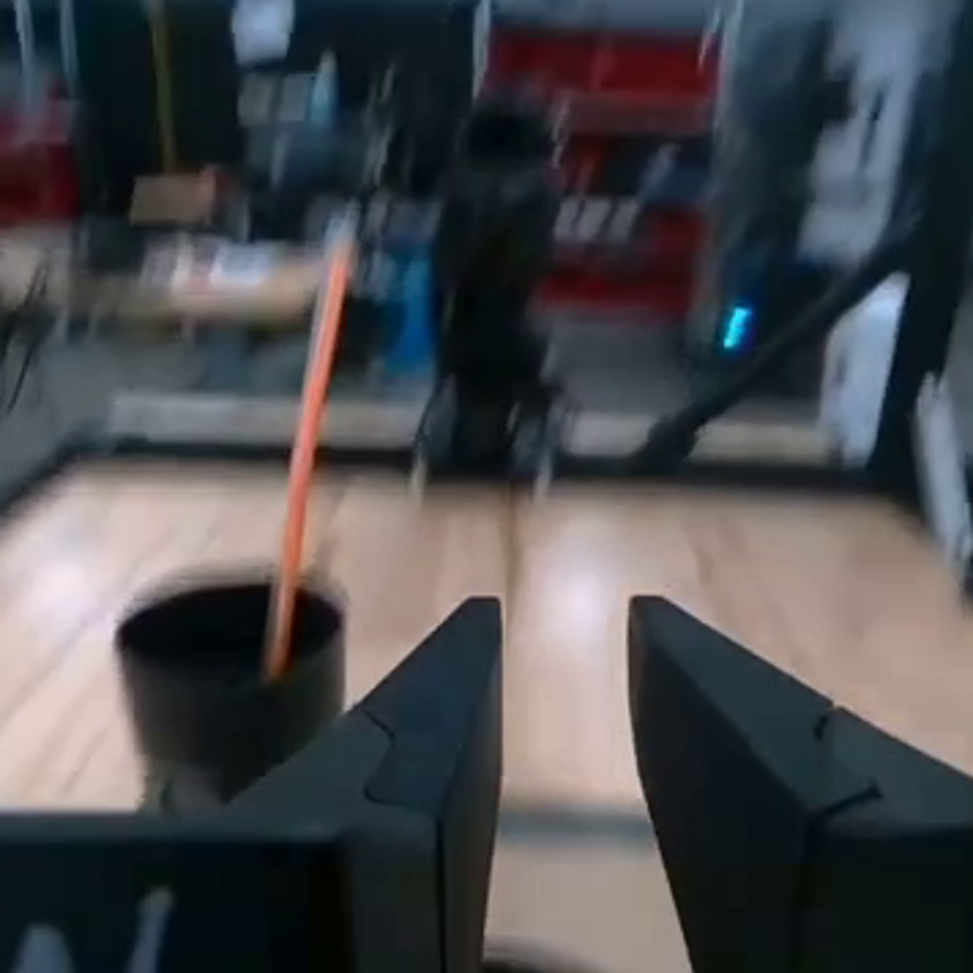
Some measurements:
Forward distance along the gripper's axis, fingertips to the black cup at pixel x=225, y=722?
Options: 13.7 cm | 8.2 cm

13.7 cm

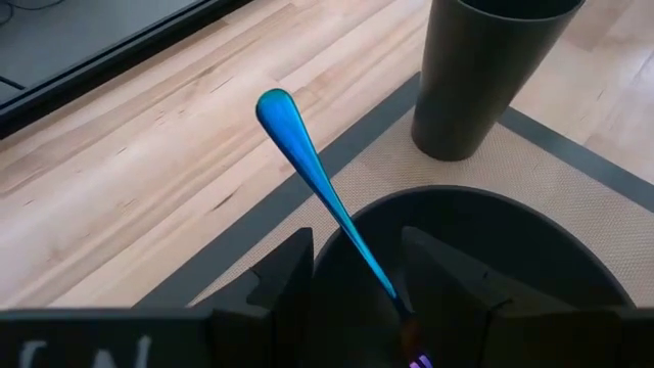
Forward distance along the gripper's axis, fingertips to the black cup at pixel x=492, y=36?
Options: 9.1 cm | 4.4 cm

9.1 cm

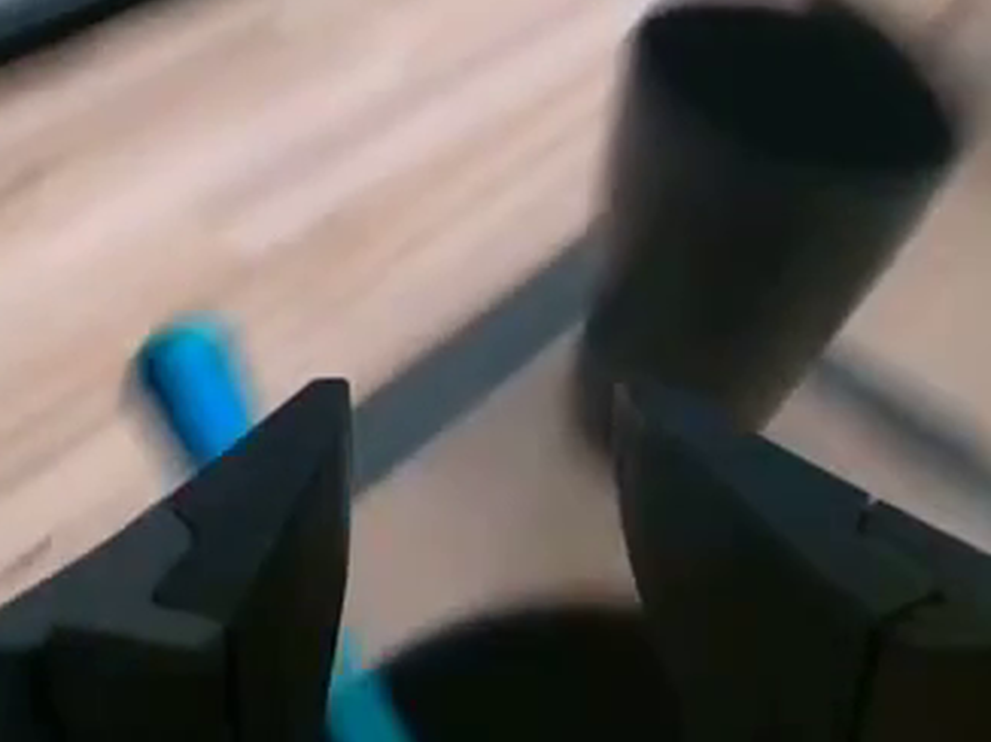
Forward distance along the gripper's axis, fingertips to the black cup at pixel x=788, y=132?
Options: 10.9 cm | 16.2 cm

16.2 cm

